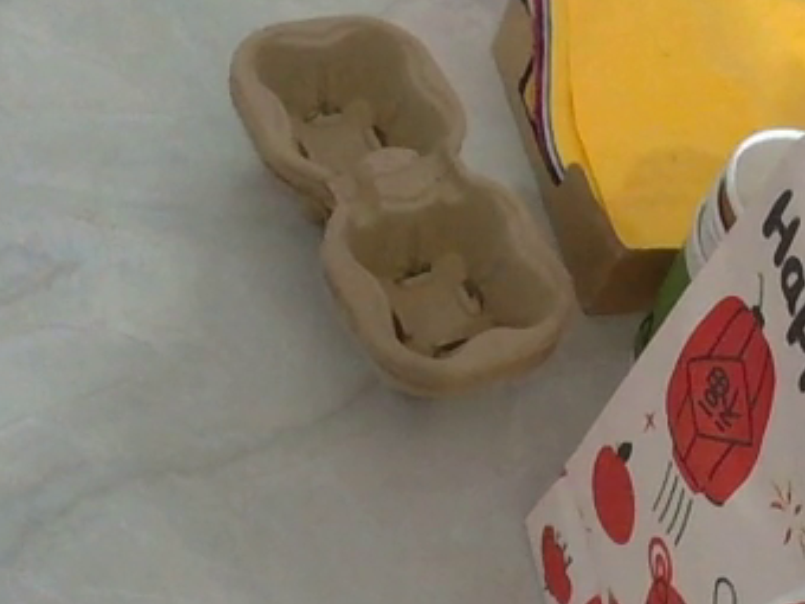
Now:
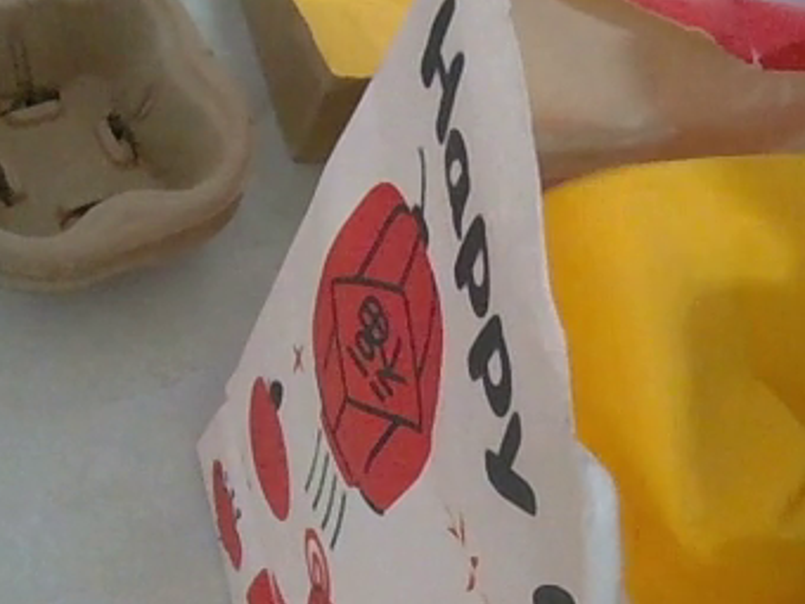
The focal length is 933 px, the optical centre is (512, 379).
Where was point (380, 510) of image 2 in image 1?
[720, 503]
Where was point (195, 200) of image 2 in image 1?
[537, 335]
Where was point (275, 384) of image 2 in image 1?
[624, 445]
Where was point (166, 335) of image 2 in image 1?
[501, 438]
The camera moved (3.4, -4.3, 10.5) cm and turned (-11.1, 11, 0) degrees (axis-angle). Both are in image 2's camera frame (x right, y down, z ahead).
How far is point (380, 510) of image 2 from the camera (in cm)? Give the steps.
In image 1: (720, 503)
Lens distortion: small
Corrected for the turn = (720, 503) rotated by (11.1, -11, 0) degrees = (536, 320)
Disparity in y = 320 - 510 = -190 px
Pixels from centre = 320 - 379 = -59 px
Depth = (focal length × move down - pixels from centre × move ahead) / disparity = (933 × (-4.3) - (-59) × 10.5) / (-190) = (-4011.9 - (-619.5)) / (-190) = -3392.4 / (-190) = 17.9 cm
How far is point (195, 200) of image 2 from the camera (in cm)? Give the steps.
In image 1: (537, 335)
Lens distortion: small
Corrected for the turn = (537, 335) rotated by (11.1, -11, 0) degrees = (354, 147)
Disparity in x = 354 - 195 = 159 px
Pixels from centre = 354 - 512 = -158 px
Depth = (focal length × move right - pixels from centre × move ahead) / disparity = (933 × 3.4 - (-158) × 10.5) / 159 = (3172.2 - (-1659)) / 159 = 4831.2 / 159 = 30.4 cm
